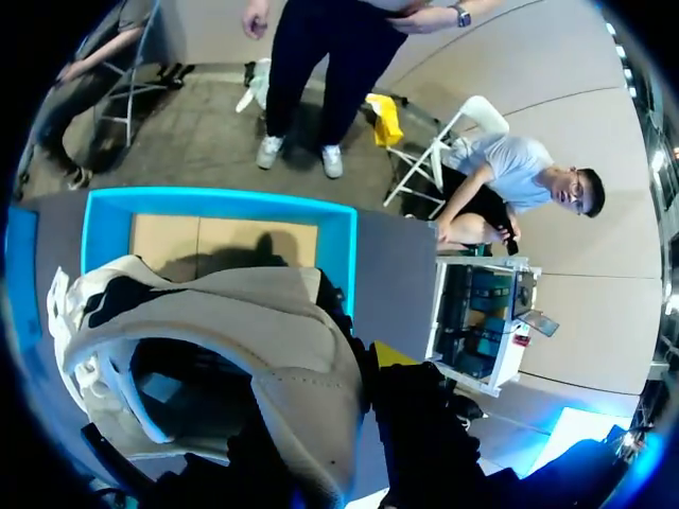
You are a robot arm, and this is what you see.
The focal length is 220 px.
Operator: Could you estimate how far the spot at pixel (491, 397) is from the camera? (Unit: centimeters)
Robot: roughly 126.5 cm
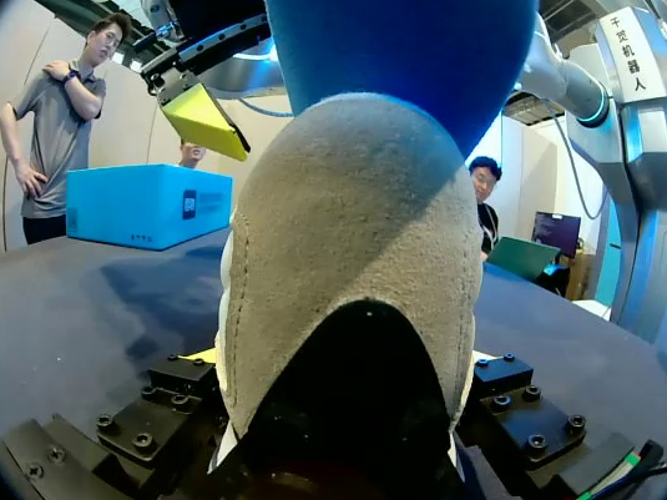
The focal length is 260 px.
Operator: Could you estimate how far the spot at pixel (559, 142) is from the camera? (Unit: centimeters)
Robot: roughly 206.4 cm
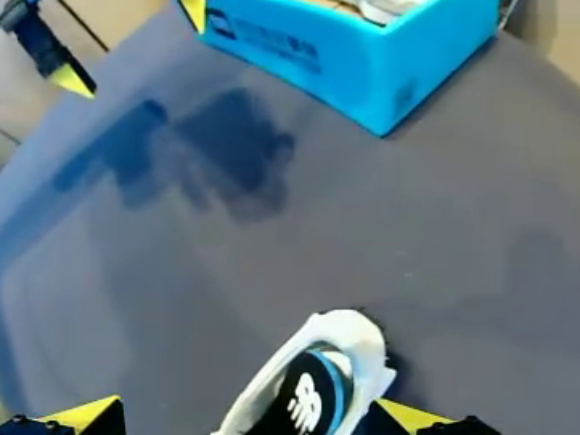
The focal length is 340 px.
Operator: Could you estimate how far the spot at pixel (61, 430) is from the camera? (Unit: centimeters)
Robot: roughly 5.7 cm
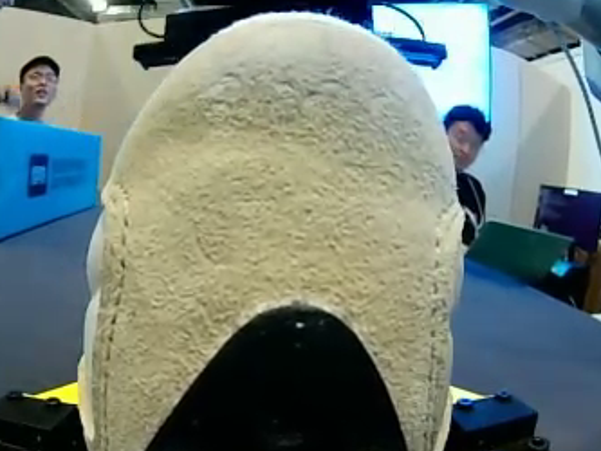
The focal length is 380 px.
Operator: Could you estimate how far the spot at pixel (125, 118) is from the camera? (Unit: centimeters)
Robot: roughly 234.7 cm
